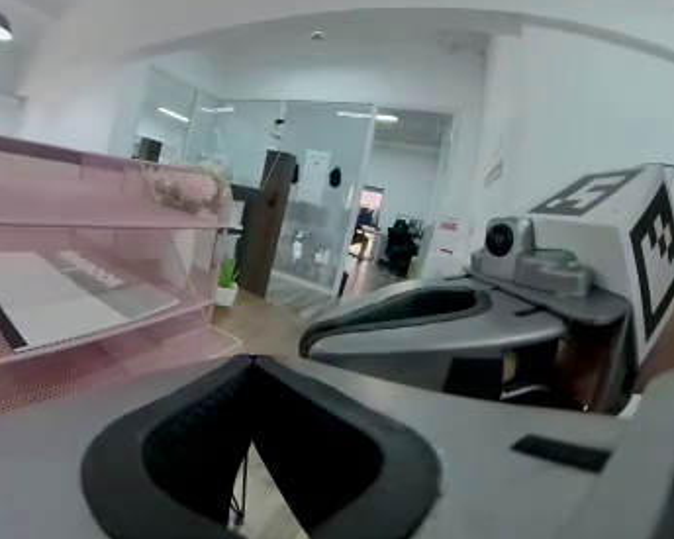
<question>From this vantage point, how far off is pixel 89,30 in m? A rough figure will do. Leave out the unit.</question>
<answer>2.0</answer>
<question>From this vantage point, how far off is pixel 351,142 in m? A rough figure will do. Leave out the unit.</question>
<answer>3.3</answer>
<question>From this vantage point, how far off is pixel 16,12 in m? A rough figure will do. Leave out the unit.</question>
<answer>1.6</answer>
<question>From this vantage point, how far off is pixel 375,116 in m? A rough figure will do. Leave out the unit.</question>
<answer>3.2</answer>
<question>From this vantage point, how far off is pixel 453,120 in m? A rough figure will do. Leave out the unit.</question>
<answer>3.0</answer>
